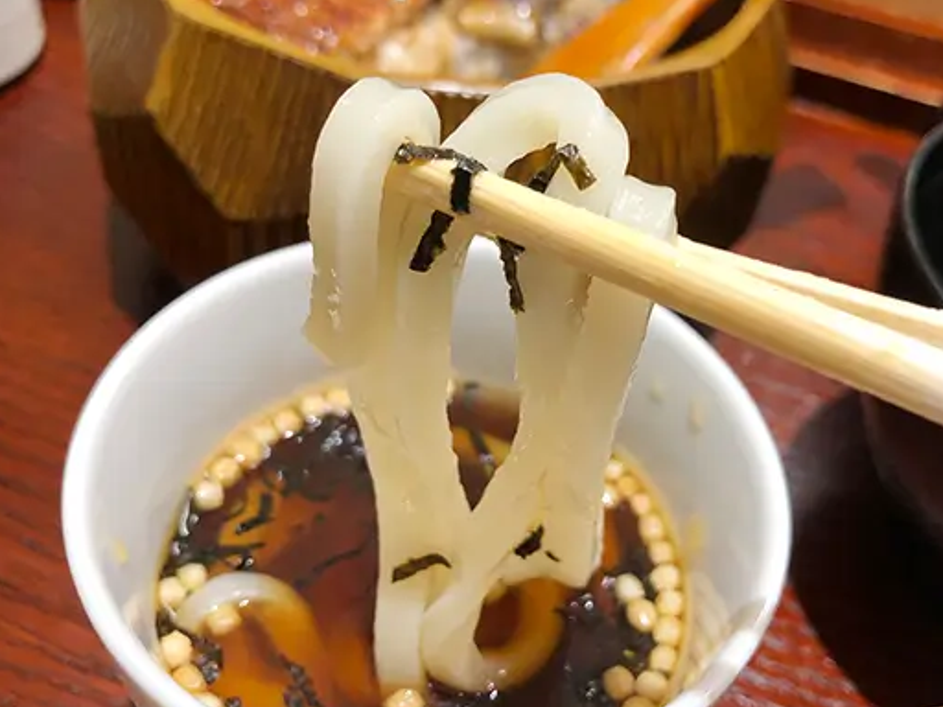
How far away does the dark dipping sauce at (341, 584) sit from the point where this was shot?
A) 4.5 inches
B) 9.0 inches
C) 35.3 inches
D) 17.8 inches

B

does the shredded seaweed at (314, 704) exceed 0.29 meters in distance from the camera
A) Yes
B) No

B

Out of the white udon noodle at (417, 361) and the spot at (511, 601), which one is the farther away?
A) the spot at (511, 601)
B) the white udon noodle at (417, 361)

A

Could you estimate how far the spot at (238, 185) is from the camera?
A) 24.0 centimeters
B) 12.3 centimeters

A

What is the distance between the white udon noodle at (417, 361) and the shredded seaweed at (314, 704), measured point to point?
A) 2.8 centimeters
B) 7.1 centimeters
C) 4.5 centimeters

C

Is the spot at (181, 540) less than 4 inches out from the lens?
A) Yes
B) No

B

